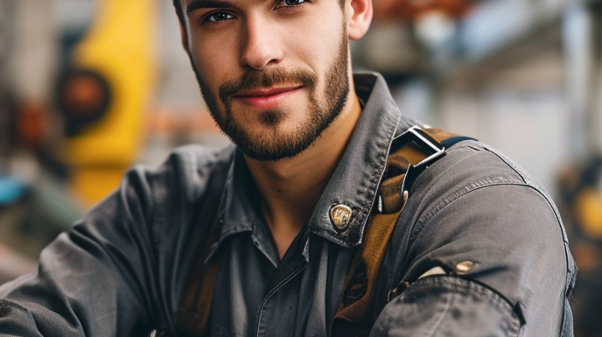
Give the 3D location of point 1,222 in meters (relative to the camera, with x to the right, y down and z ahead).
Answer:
(-1.32, 0.24, 4.04)

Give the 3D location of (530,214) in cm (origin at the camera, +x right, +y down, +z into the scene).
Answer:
(29, 6, 123)

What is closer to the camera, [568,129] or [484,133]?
[568,129]

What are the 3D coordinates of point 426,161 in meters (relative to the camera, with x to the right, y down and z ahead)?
(0.18, -0.01, 1.36)

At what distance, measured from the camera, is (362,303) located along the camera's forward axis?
4.24 feet

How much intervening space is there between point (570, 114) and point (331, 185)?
6.31 metres

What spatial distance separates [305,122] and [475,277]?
38cm

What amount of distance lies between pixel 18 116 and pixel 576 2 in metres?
4.12

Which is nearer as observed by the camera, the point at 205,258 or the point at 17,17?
the point at 205,258

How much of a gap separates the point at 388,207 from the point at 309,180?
18 cm

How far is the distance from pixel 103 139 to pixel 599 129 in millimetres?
3802

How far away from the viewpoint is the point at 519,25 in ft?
26.8

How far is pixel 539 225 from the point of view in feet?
4.00

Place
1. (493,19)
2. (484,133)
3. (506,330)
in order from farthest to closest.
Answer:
1. (484,133)
2. (493,19)
3. (506,330)

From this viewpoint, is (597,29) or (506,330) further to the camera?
(597,29)

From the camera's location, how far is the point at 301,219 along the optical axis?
1501mm

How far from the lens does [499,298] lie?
43.8 inches

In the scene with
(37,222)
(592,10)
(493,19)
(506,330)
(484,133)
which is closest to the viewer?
(506,330)

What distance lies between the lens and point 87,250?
149 cm

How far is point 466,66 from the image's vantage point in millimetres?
9524

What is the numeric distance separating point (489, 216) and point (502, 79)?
13362 mm

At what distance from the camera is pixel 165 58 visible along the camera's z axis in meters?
11.7

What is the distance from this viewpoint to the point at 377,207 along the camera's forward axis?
4.48ft
